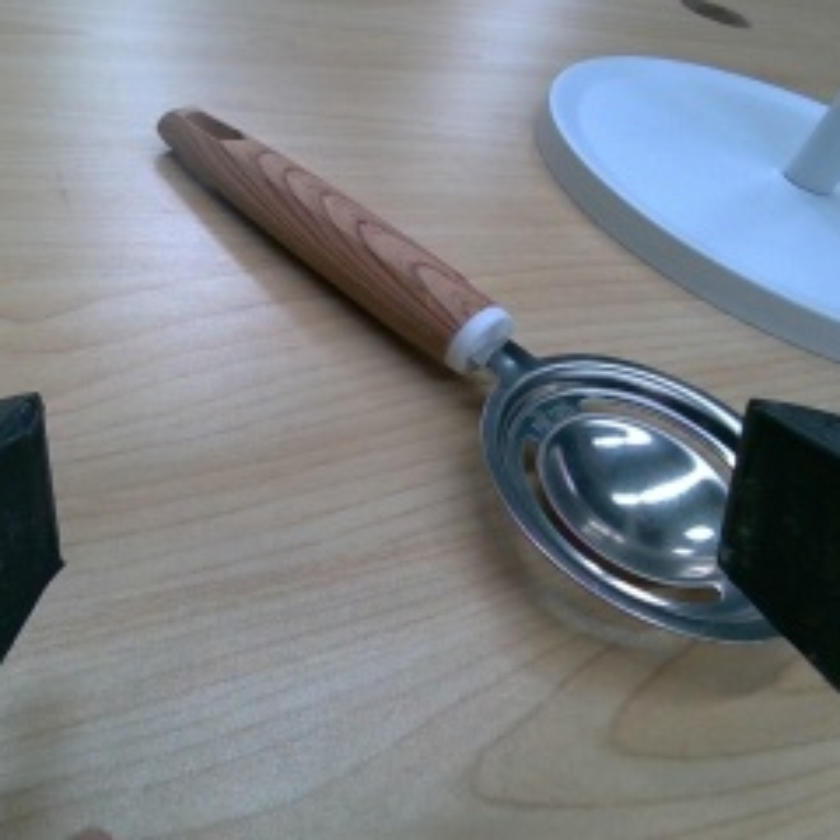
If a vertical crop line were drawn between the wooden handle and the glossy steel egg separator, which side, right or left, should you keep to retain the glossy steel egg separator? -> right
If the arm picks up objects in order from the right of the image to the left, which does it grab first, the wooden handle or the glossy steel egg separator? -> the glossy steel egg separator
